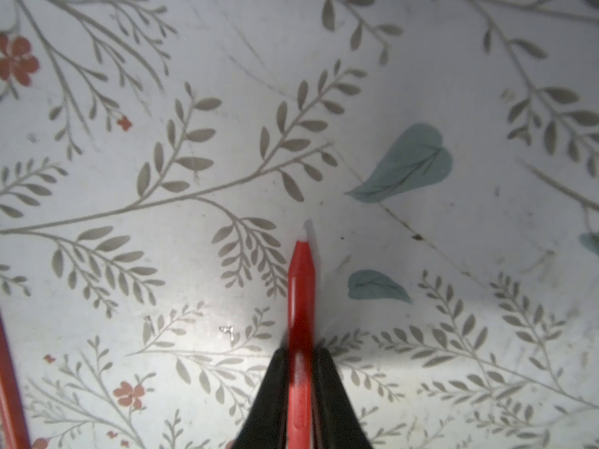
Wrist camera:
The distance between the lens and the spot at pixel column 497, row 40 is 0.067 m.
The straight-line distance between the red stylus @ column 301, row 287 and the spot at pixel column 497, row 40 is 0.089 m.
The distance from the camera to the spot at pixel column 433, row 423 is 0.103 m.
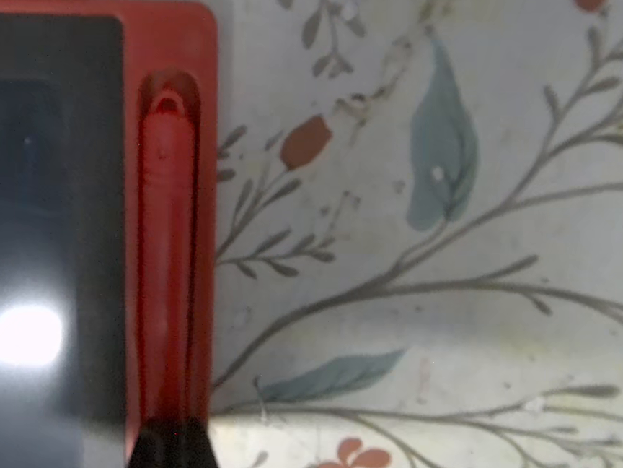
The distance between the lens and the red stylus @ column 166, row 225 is 0.082 m.
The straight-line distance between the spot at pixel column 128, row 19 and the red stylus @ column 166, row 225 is 0.033 m.
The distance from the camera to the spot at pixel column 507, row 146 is 0.096 m.
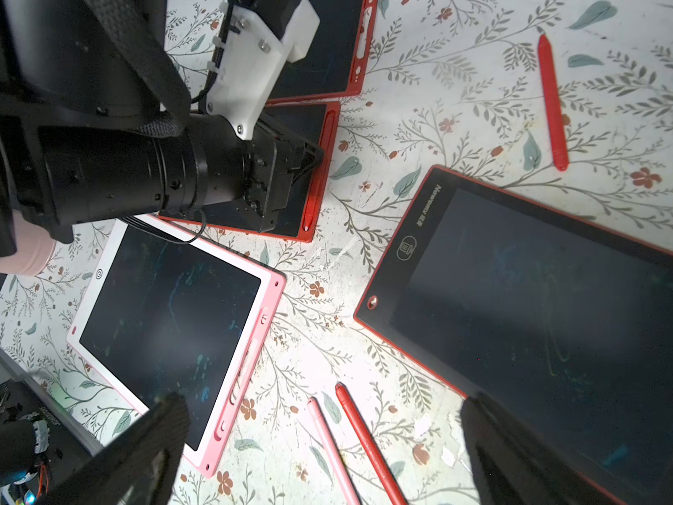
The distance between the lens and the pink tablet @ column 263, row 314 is 0.276 m.
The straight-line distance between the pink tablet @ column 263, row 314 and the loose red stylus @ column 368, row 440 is 0.136 m.
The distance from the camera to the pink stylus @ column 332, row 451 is 0.229 m.
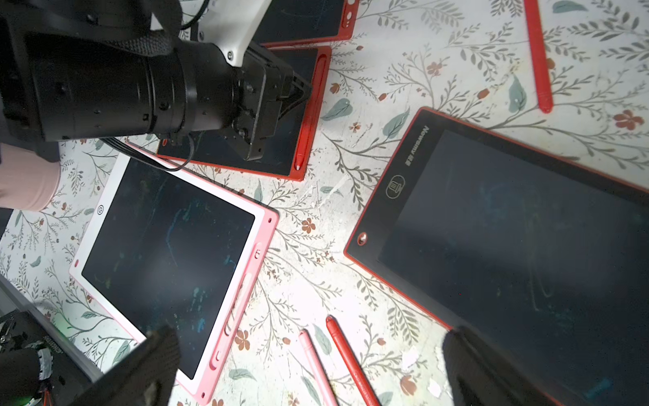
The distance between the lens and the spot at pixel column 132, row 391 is 0.073 m.
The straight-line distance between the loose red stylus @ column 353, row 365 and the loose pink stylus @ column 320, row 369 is 0.030 m.
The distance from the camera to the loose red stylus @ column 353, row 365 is 0.232 m.
